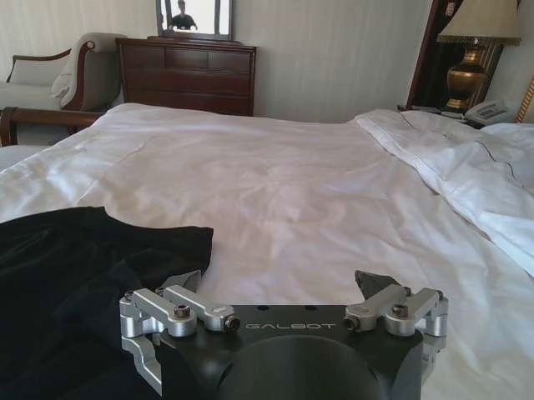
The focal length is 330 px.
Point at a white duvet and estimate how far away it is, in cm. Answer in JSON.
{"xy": [306, 203], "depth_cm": 69.3}
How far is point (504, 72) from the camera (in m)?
2.02
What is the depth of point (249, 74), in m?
2.78
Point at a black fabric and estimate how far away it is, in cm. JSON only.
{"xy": [71, 262], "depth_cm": 46.3}
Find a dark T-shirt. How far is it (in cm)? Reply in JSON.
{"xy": [184, 21], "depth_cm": 299.5}
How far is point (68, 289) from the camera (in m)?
0.41
